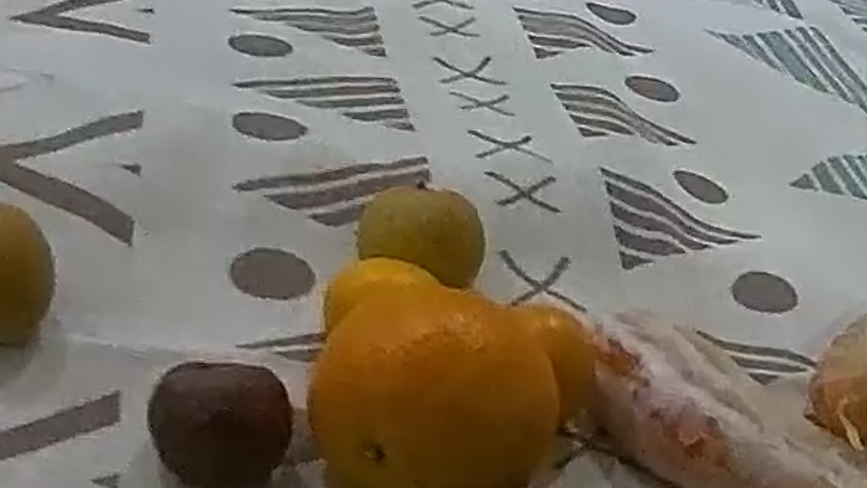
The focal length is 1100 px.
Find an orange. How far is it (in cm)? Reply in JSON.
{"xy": [431, 406], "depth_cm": 18.1}
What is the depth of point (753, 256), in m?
0.293
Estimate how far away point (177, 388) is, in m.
0.182
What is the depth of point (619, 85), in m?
0.343
